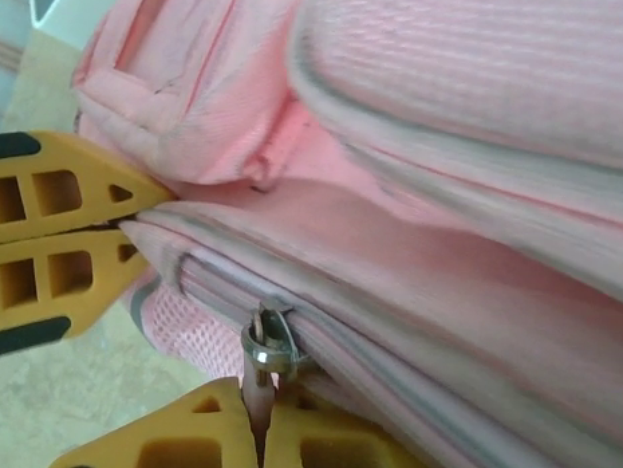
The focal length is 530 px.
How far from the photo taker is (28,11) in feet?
2.024

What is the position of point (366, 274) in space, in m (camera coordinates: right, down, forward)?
(0.008, 0.006, 0.082)

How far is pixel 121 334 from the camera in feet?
1.098

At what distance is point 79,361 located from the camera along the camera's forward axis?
1.179ft

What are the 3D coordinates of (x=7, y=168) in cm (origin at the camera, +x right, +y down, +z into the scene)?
(-7.2, -1.5, 11.7)

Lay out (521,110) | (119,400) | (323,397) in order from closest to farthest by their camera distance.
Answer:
(521,110), (323,397), (119,400)

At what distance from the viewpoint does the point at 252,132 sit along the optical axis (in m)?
0.112

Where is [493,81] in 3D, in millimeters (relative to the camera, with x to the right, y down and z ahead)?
(22, -18, 64)

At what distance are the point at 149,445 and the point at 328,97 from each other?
5.5 centimetres

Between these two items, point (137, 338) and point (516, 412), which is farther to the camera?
point (137, 338)

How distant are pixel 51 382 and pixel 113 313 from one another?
89 millimetres

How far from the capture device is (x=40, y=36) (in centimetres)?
55.4

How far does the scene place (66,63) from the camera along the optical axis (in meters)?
0.488

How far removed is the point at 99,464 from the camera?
63mm

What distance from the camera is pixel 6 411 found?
416mm

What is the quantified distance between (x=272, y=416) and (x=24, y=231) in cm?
8.0

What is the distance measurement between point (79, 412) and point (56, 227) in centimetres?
27.1

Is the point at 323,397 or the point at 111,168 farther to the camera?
the point at 111,168

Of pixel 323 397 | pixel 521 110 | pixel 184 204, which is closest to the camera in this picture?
pixel 521 110

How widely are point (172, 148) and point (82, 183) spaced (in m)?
0.025

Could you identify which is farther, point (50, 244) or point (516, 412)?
point (50, 244)

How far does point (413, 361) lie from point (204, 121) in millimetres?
69

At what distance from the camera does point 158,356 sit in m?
0.306
